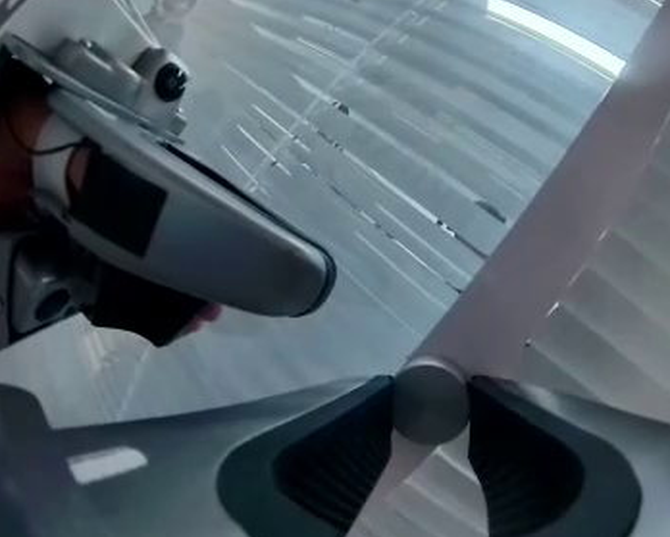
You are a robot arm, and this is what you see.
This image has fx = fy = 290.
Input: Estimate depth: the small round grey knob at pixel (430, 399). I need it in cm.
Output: ~9.8 cm
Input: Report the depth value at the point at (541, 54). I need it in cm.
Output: ~13.6 cm
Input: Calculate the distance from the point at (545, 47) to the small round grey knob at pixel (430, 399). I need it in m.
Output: ~0.239 m
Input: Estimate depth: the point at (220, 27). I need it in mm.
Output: ~310 mm
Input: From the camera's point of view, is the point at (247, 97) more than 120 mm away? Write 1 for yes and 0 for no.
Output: 1
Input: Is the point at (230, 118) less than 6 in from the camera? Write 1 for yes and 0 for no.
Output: 0
